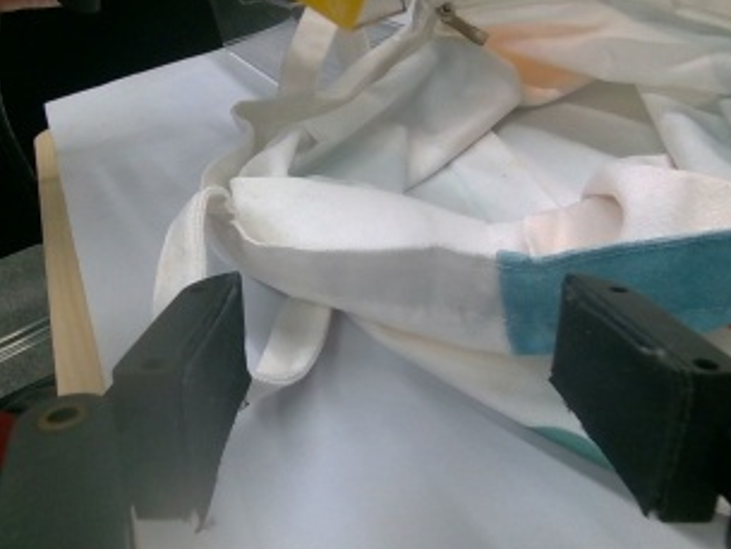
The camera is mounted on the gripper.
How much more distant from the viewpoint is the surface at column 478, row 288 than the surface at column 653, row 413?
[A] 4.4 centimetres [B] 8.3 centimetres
[B]
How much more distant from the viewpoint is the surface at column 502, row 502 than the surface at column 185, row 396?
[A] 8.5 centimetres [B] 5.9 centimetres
[A]
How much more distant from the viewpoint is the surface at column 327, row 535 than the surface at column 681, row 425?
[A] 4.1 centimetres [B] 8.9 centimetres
[B]
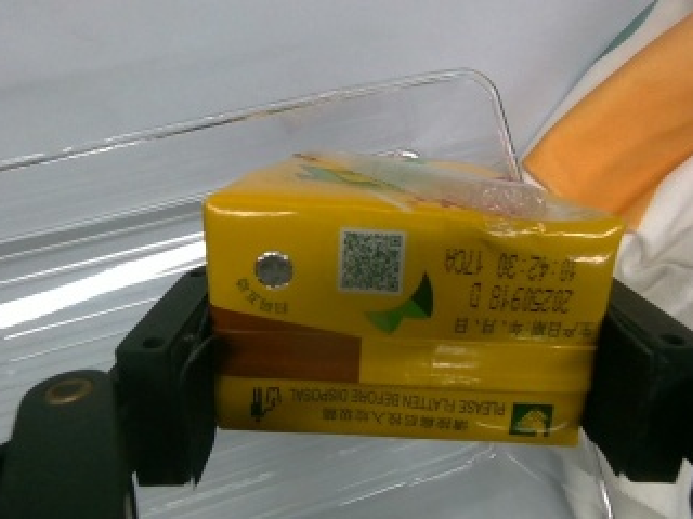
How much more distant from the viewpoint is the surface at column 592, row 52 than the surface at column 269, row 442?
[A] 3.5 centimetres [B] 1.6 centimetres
[A]
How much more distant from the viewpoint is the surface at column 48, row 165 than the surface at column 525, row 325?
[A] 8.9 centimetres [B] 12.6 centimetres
[B]
